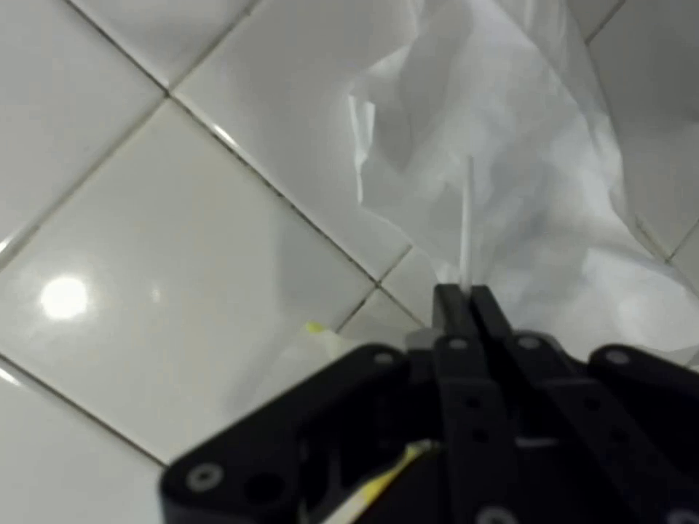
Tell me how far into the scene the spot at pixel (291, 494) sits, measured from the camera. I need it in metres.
about 0.087 metres
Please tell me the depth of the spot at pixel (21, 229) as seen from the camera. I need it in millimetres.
about 192 millimetres
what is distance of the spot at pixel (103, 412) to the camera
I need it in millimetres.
about 206 millimetres
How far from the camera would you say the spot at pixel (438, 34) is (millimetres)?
about 217 millimetres
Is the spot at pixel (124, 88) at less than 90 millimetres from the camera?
nope
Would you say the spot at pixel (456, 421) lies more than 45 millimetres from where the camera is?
yep
